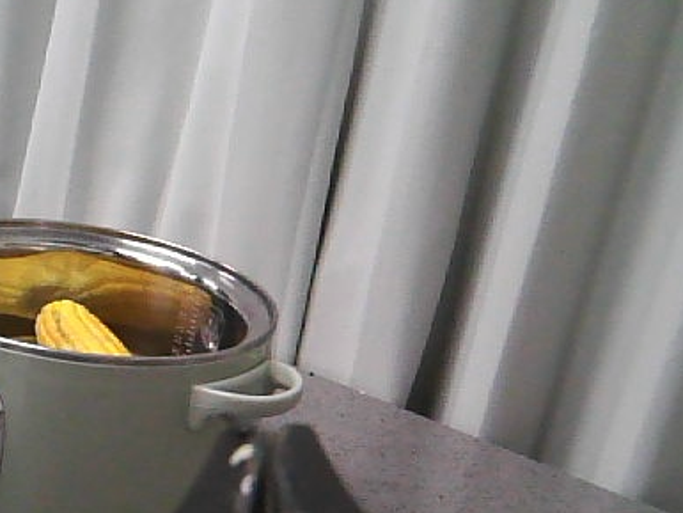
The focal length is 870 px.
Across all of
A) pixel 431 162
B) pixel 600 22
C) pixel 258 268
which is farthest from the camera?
pixel 258 268

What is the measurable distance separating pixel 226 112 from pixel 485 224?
26.3 centimetres

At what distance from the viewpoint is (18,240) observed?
0.595m

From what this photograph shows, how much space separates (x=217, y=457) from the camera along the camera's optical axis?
99 mm

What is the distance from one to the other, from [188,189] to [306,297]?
0.527ft

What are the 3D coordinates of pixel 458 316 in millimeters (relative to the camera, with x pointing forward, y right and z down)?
(799, 106, 55)

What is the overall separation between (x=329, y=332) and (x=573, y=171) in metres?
0.262

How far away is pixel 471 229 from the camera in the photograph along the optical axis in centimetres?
79.0

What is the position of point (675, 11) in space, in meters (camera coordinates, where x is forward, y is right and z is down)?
(0.706, 0.260, -0.192)

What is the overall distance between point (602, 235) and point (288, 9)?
332 millimetres

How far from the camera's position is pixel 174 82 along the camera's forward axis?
0.870 metres

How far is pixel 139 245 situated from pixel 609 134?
38.9cm

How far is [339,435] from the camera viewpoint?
0.711m

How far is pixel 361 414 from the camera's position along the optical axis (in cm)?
76.3

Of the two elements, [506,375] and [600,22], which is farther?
[506,375]

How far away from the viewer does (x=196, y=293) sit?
0.602m

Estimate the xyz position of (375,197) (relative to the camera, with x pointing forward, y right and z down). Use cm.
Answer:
(78.1, 3.0, -5.3)

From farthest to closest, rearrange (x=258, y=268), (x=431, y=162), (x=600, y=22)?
(x=258, y=268) > (x=431, y=162) > (x=600, y=22)

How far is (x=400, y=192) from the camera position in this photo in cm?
76.6

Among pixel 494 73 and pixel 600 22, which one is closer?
pixel 600 22

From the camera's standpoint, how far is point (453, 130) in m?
0.753

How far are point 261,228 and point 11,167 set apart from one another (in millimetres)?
343

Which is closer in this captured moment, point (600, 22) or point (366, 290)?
point (600, 22)
